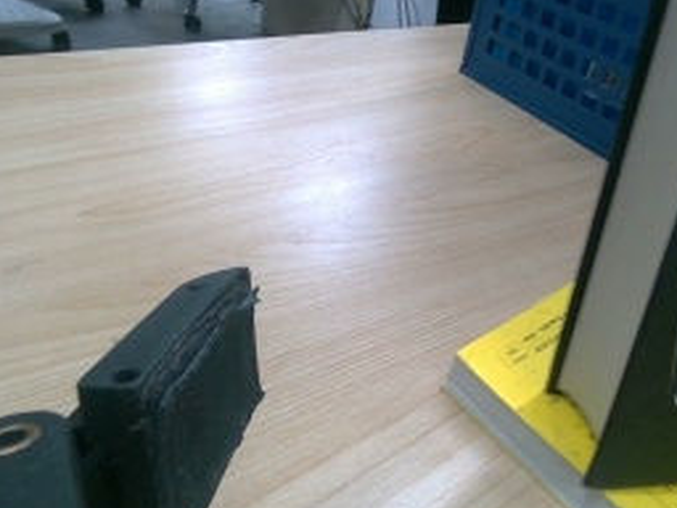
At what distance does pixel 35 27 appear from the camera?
1691 mm

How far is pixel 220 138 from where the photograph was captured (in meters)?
0.331

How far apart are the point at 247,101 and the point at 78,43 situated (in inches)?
64.69

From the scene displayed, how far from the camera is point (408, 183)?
12.50 inches

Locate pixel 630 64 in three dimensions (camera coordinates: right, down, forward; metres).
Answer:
(0.183, -0.118, 0.340)

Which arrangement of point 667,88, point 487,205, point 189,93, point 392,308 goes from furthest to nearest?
1. point 189,93
2. point 487,205
3. point 392,308
4. point 667,88

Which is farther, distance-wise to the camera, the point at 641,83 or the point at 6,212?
the point at 6,212

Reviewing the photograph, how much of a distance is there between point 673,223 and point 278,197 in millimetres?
198

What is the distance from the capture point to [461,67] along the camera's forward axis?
45.8 centimetres

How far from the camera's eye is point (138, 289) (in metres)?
0.233

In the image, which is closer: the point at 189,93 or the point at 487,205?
the point at 487,205

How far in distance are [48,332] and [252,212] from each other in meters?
0.103

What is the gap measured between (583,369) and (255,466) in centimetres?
10.5

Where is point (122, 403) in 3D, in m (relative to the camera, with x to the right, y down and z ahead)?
(-0.023, 0.017, 0.066)

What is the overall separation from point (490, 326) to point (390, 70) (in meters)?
0.273

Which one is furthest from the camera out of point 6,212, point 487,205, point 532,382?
point 487,205

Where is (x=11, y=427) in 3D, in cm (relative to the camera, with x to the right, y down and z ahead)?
(-3.5, 1.9, 6.5)

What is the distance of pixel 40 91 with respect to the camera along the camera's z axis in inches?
13.85

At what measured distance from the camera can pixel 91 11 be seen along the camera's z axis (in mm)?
1976

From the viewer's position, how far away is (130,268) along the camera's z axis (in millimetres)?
242

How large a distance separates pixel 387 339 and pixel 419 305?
26 millimetres

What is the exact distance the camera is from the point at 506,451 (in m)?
0.189

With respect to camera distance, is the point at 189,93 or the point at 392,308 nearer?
the point at 392,308
